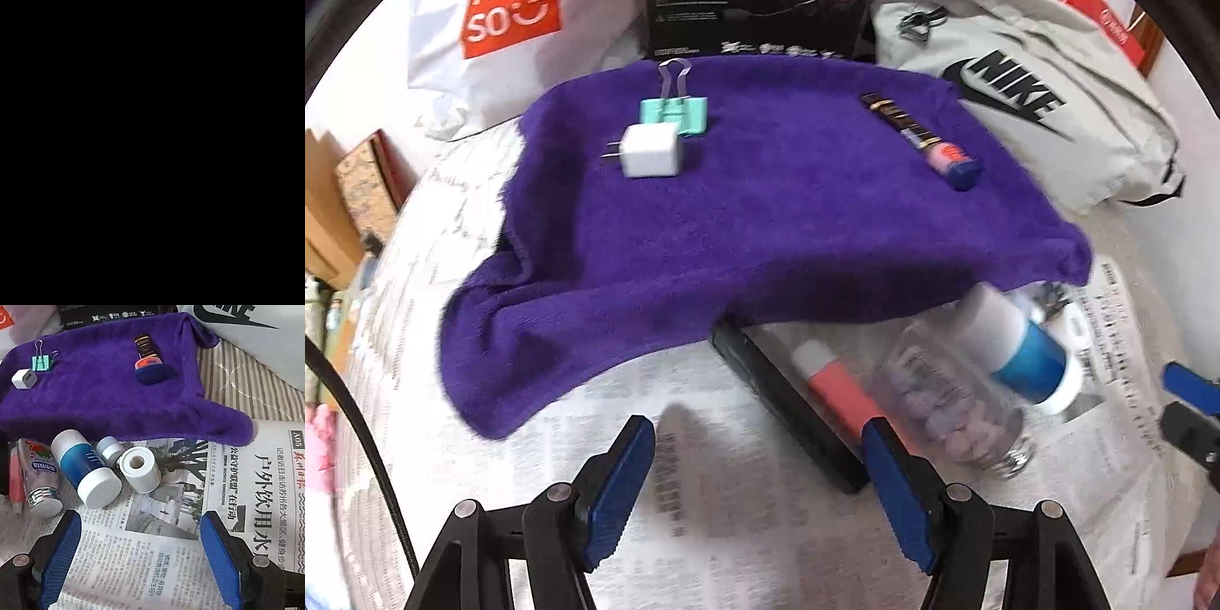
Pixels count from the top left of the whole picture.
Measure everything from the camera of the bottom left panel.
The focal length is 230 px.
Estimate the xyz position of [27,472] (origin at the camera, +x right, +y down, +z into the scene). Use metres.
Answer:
(-0.114, 0.014, 0.192)

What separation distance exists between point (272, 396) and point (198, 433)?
11.3cm

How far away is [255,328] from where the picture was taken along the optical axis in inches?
9.10

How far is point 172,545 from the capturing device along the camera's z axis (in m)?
0.174

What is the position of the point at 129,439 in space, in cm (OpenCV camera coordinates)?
(-2.3, -1.8, 23.4)

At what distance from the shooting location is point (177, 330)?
12.11 inches

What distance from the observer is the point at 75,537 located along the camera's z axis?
10.5 cm

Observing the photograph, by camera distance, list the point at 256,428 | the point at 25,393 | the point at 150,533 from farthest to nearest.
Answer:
the point at 25,393, the point at 256,428, the point at 150,533

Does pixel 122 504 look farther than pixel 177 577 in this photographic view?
Yes

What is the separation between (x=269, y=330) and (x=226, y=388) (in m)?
0.091

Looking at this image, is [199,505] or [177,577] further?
[199,505]

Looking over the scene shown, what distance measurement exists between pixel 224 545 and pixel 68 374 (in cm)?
32.3

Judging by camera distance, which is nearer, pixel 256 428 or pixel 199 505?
pixel 199 505

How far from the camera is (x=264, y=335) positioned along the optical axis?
0.227 m

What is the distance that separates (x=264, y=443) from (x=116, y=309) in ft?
1.195

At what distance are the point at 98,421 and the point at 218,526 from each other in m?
0.156

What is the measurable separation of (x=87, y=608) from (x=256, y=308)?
337 mm

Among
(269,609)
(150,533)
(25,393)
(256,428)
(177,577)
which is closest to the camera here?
(269,609)

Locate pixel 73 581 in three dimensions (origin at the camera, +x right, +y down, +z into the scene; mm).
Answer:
(-63, 101, 163)

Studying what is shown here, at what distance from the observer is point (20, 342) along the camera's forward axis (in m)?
0.393

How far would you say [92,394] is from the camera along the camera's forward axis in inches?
11.10

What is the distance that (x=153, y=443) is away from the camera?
23.0cm

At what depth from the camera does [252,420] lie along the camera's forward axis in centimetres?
21.9
